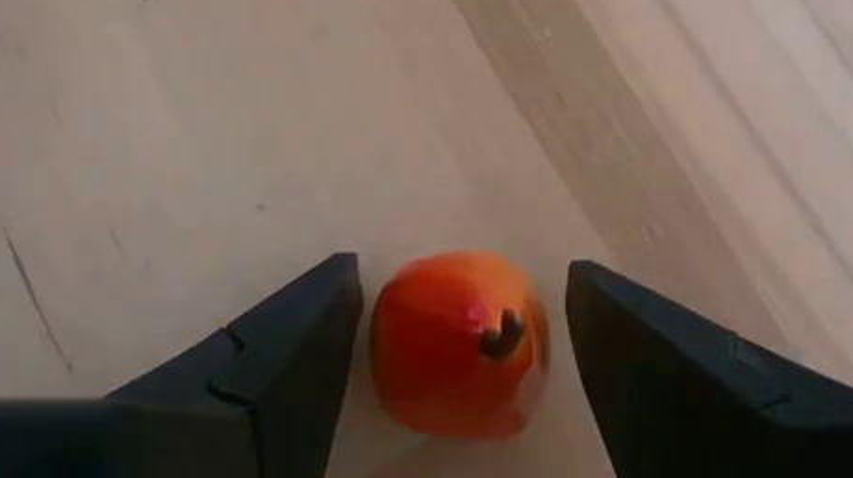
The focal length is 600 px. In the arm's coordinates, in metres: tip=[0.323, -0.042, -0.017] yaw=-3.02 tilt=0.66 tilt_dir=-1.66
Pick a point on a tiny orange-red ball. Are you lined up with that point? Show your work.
Tiny orange-red ball: at (457, 341)
Where the gripper would land, going straight down: (473, 280)
Error right in the image ≈ -0.007 m
Error up in the image ≈ -0.011 m
Image right, in the arm's axes = (cos(yaw), sin(yaw)) = (cos(-3.02), sin(-3.02)) = (-0.993, -0.121)
Image up, in the arm's axes = (-sin(yaw), cos(yaw)) = (0.121, -0.993)
Move = error right × image right + error up × image up = -0.007 × (-0.993, -0.121) + (-0.011) × (0.121, -0.993) = (0.006, 0.012) m
Target = tip + move = (0.323, -0.042) + (0.006, 0.012) = (0.329, -0.030) m
Length of the move = √(0.006² + 0.012²) = 0.013 m
Lined up (within 0.02 m)? 0.013 < 0.02, so yes
